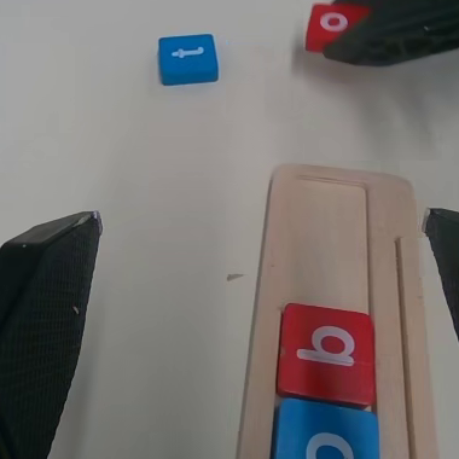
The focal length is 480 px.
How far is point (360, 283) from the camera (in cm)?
16.7
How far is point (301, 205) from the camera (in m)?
0.185
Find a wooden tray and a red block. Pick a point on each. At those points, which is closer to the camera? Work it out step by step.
Wooden tray: pixel (342, 228), depth ≈ 18.0 cm
Red block: pixel (326, 343), depth ≈ 15.1 cm
Comparison: 15.1 < 18.0
Closer: red block
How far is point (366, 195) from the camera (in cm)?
19.1
